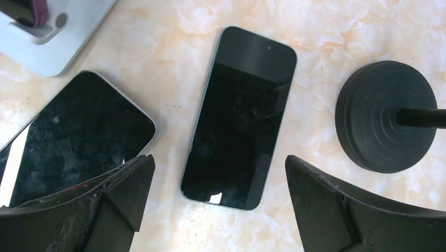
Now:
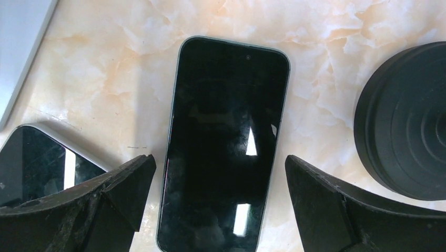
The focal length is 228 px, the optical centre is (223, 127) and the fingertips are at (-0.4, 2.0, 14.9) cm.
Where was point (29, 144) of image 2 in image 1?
[88, 87]
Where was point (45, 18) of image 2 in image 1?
out of view
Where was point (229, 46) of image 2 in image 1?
[256, 38]
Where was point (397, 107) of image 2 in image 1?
[366, 99]
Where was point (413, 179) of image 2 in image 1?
[374, 152]
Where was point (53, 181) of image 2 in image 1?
[103, 121]
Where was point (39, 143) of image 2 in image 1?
[97, 87]
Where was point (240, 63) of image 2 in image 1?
[263, 51]
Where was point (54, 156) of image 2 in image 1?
[108, 100]
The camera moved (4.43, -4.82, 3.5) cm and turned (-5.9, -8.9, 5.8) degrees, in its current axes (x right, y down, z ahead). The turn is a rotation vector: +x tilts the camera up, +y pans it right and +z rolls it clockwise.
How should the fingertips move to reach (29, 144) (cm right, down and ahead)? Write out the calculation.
In image 1: (88, 87)
Lens distortion: small
Corrected for the turn = (88, 87) rotated by (5.9, 8.9, -5.8) degrees = (126, 78)
Parallax in x = 126 - 29 = 97 px
Pixels from centre = 126 - 223 = -97 px
Depth = (focal length * move right - pixels from centre * move ahead) / parallax = (228 * 4.43 - (-97) * 3.5) / 97 = (1010.04 - (-339.5)) / 97 = 1349.54 / 97 = 13.9 cm
Right of the camera ~ -12.0 cm
Down from the camera ~ 1.1 cm
From the fingertips = (right, down, depth) - fingertips = (-12.0, 1.1, 13.9) - (-0.4, 2.0, 14.9) = (-11.6, -0.9, -1.0) cm
Between the fingers? no
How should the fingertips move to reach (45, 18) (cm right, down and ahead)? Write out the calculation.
In image 1: out of view, so can't triangulate
Estimated depth ~ 13.4 cm
Right of the camera ~ -10.6 cm
Down from the camera ~ -6.5 cm
From the fingertips = (right, down, depth) - fingertips = (-10.6, -6.5, 13.4) - (-0.4, 2.0, 14.9) = (-10.2, -8.5, -1.5) cm
Between the fingers? no
